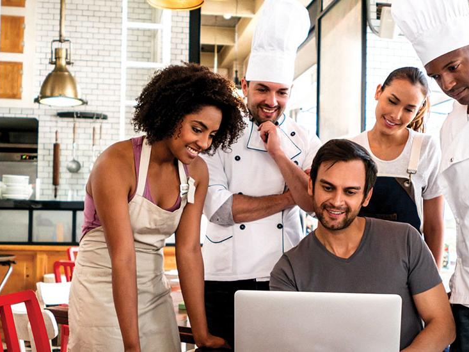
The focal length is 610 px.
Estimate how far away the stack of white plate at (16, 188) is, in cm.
623.4
